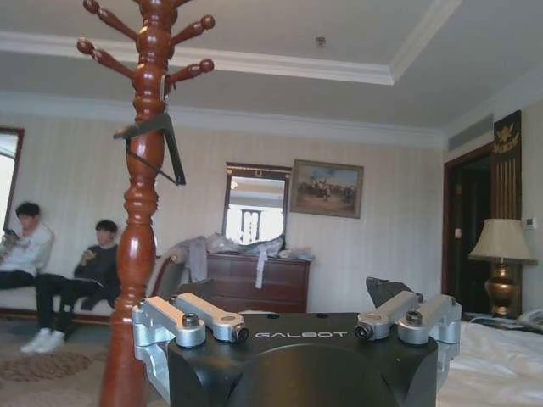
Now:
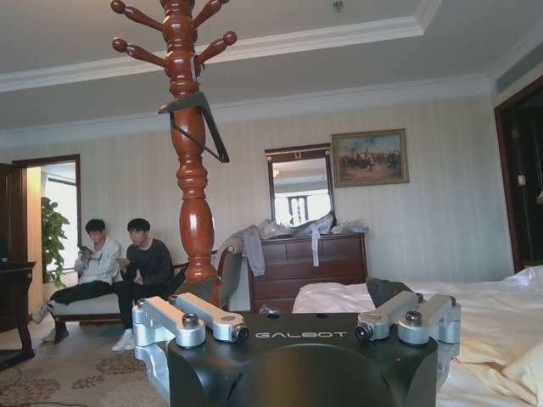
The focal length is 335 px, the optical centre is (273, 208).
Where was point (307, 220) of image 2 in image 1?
[257, 238]
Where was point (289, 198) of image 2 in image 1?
[243, 211]
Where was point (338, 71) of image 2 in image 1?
[311, 101]
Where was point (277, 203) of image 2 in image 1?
[230, 214]
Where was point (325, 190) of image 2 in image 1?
[280, 209]
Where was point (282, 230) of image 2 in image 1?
[230, 246]
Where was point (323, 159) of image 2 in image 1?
[282, 181]
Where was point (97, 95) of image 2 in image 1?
[56, 72]
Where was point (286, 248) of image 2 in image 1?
[231, 265]
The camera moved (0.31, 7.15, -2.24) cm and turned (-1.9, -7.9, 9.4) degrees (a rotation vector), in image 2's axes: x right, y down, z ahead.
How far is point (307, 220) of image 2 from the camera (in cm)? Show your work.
Match in image 1: (257, 238)
Lens distortion: small
Without the rotation = (257, 238) rotated by (1.9, 7.9, -9.4) degrees = (307, 225)
Parallax in y = 225 - 220 = 5 px, too small to triangulate
Estimated depth ~ 375.4 cm
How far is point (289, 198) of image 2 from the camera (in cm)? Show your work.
Match in image 1: (243, 211)
Lens distortion: small
Without the rotation = (243, 211) rotated by (1.9, 7.9, -9.4) degrees = (289, 201)
Parallax in y = 201 - 198 = 3 px, too small to triangulate
Estimated depth ~ 379.2 cm
